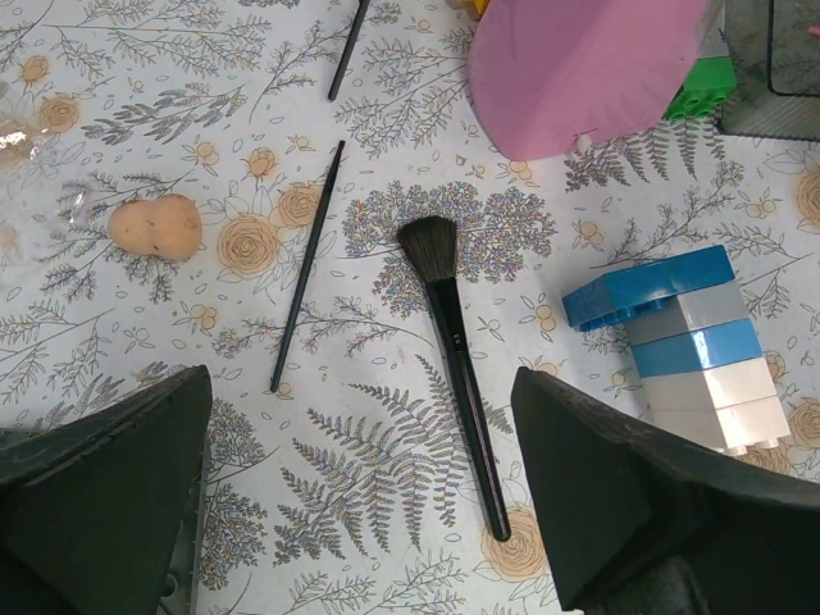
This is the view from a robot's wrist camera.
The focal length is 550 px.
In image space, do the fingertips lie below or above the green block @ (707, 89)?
below

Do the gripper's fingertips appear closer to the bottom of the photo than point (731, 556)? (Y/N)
N

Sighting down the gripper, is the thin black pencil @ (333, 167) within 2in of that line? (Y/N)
N

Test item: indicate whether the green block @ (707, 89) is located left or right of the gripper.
right

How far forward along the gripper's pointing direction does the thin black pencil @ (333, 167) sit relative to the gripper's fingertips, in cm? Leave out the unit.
21.6

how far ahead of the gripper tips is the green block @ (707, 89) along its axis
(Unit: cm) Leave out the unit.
23.0

